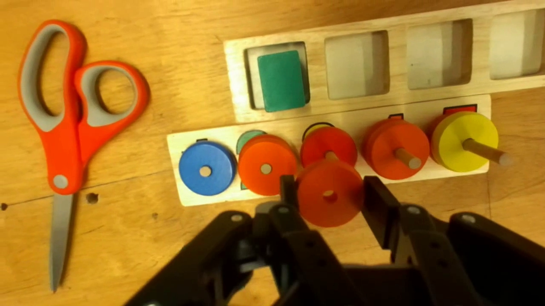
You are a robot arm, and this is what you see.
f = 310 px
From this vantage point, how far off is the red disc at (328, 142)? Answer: 199 millimetres.
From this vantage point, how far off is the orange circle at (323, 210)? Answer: 162 millimetres.
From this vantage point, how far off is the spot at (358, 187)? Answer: 162 millimetres.
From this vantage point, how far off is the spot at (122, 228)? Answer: 247 millimetres.
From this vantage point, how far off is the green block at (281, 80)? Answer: 179 millimetres.
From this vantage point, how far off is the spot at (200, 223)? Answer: 242 millimetres.
